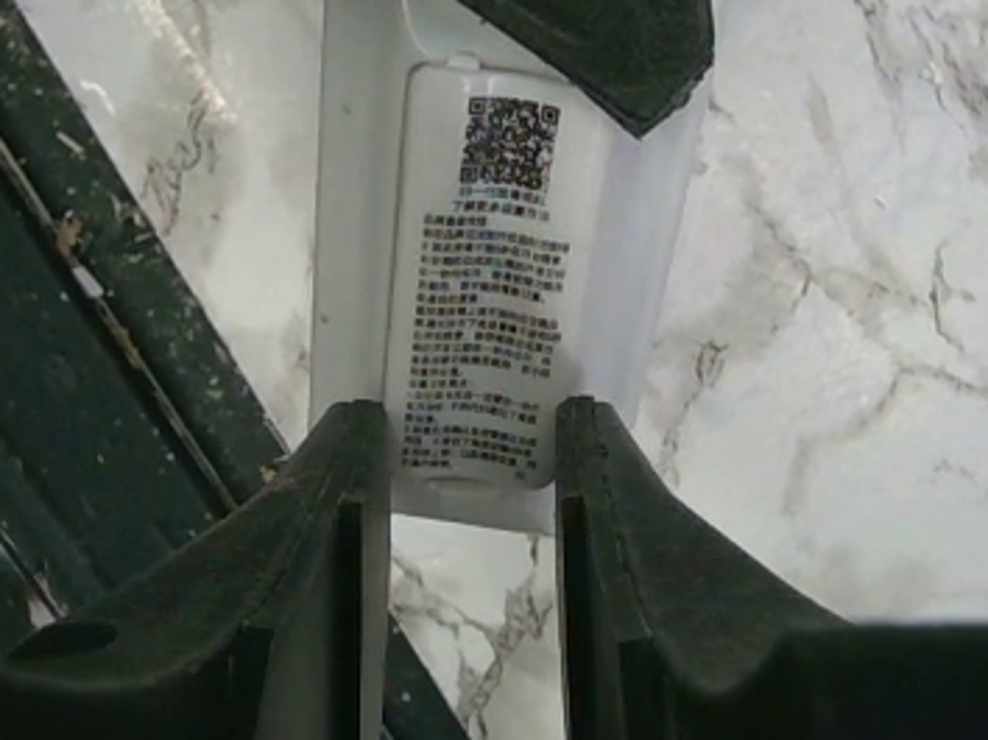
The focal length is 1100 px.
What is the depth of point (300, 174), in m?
0.309
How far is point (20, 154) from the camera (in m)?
0.310
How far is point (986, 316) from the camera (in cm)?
32.3
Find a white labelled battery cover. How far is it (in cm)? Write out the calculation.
Location: (506, 149)
Edge pixels: (464, 477), (514, 73)
Span in pixels = √((514 - 464)² + (477 - 73)²) = 407 px
True span ≈ 5.3 cm
Depth = focal length · true span / span in pixels = 1100 · 5.3 / 407 = 14.3 cm
